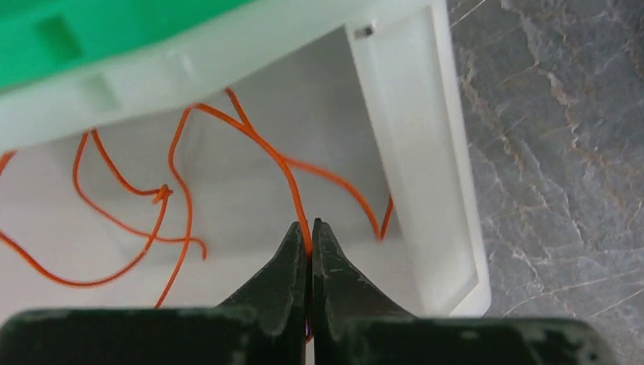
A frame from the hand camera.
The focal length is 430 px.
From this vantage point, how far off is the spot at x=425, y=131? Roughly is fine. Answer in a sentence. -> The z-distance from the camera to the spot at x=425, y=131 is 11 cm.
What's the z-distance of the spot at x=107, y=159 from the camera? Roughly is fine. Answer in a sentence. -> The spot at x=107, y=159 has a depth from the camera of 18 cm.
Of the spot at x=32, y=173 and the spot at x=11, y=60, which is a longer way from the camera? Answer in a sentence. -> Between the spot at x=32, y=173 and the spot at x=11, y=60, the more distant from the lens is the spot at x=32, y=173.
